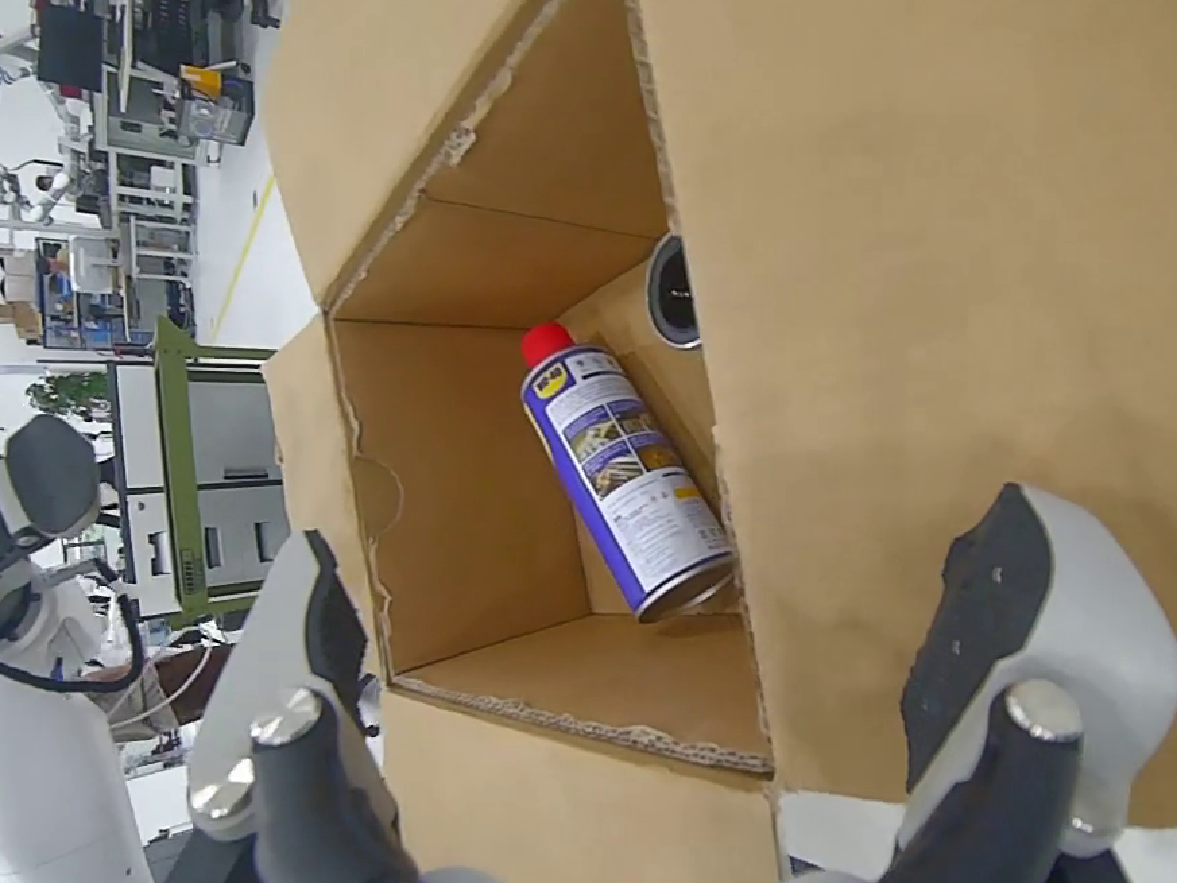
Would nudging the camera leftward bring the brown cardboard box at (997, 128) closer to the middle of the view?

no

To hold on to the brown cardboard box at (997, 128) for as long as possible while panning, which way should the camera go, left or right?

right

